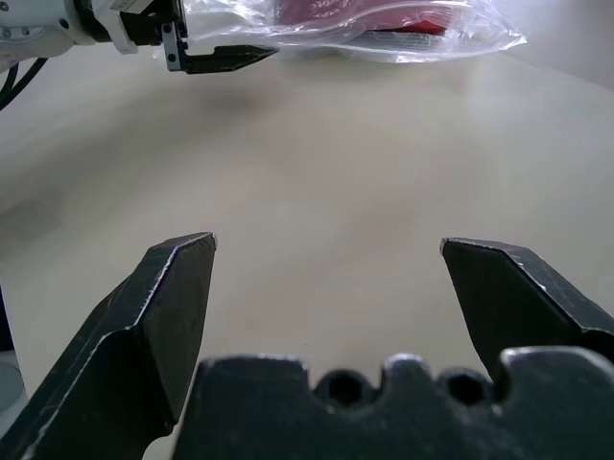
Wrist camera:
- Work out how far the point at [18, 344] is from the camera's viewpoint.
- roughly 19.6 cm
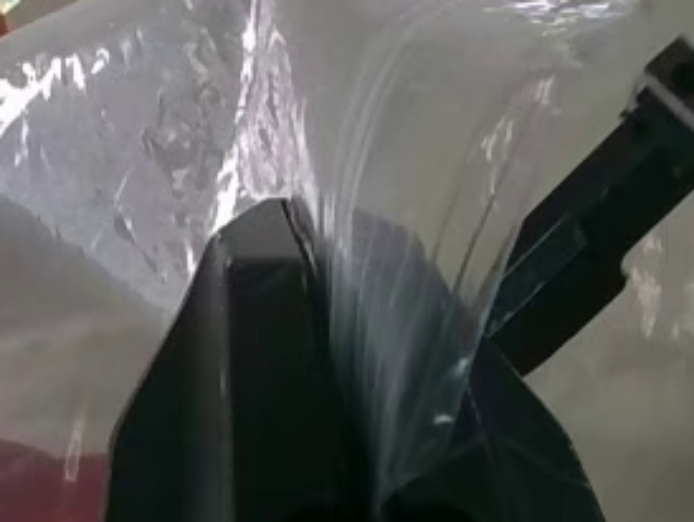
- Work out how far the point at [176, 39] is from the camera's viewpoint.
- roughly 12.8 cm
